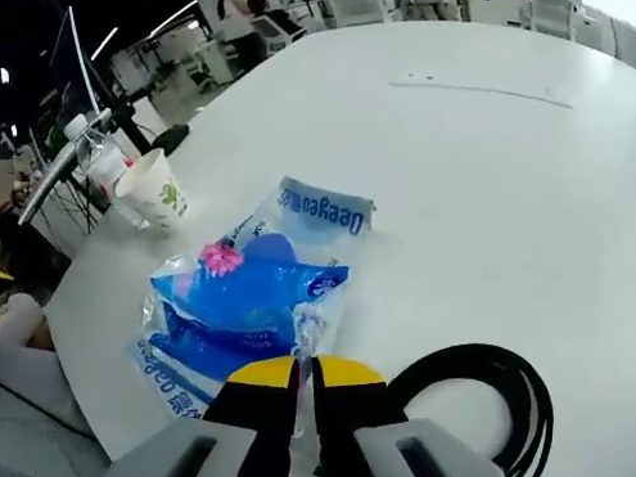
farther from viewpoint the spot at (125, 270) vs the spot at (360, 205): The spot at (125, 270)
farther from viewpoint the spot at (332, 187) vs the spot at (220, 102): The spot at (220, 102)
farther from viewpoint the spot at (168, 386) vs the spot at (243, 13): The spot at (243, 13)
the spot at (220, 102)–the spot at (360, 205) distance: 54 cm
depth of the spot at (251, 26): 224 cm
